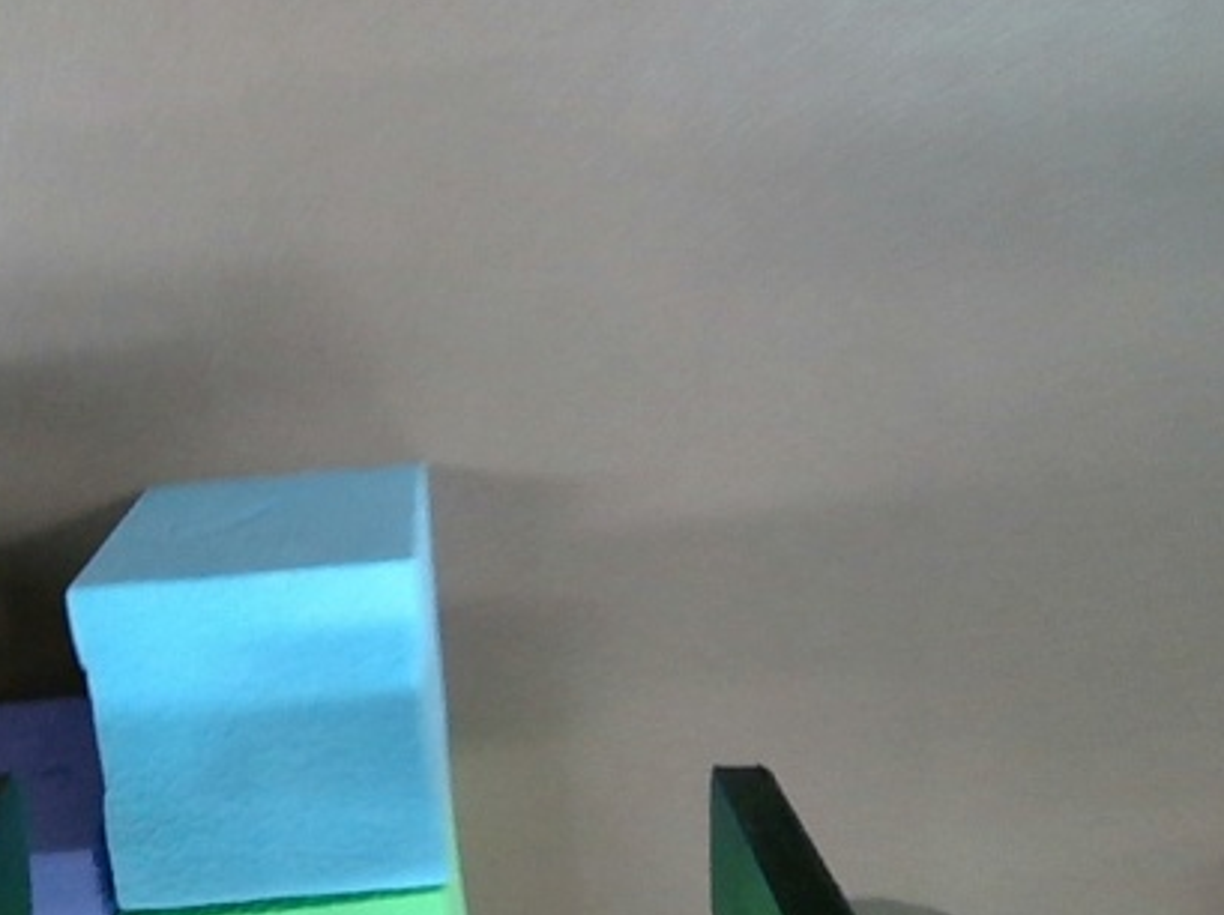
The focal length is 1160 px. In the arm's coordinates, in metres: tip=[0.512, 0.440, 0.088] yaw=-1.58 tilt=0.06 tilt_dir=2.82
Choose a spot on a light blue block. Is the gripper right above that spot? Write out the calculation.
Light blue block: pixel (255, 641)
Going straight down, the gripper lands at: (382, 703)
Gap right in the picture ≈ -0.020 m
Gap up in the picture ≈ 0.012 m
Picture right, in the arm's axes = (cos(yaw), sin(yaw)) = (cos(-1.58), sin(-1.58)) = (-0.009, -1.000)
Picture up, in the arm's axes = (-sin(yaw), cos(yaw)) = (1.000, -0.009)
Move = gap right × picture right + gap up × picture up = -0.020 × (-0.009, -1.000) + 0.012 × (1.000, -0.009) = (0.012, 0.020) m
New position = tip + move = (0.512, 0.440) + (0.012, 0.020) = (0.524, 0.460) m
Distance to move = √(0.012² + 0.020²) = 0.023 m
Lined up (within 0.02 m)? 0.023 ≥ 0.02, so no
